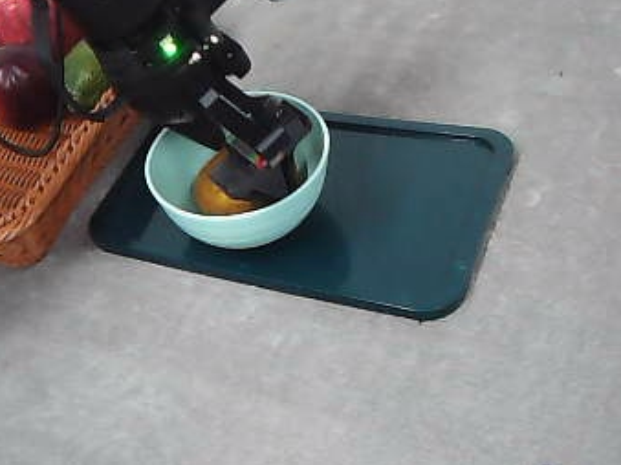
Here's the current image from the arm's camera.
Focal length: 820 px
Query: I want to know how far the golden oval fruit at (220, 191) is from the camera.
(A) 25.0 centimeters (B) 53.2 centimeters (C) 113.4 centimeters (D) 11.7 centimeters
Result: B
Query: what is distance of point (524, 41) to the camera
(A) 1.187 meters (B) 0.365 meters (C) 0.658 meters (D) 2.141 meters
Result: C
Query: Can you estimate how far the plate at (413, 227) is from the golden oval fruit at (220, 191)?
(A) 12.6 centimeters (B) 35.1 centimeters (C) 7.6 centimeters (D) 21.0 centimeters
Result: A
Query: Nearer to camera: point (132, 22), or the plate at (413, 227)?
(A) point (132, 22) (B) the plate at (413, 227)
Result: A
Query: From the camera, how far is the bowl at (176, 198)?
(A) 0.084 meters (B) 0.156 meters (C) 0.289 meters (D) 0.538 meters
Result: D
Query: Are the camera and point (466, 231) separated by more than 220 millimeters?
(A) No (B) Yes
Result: B
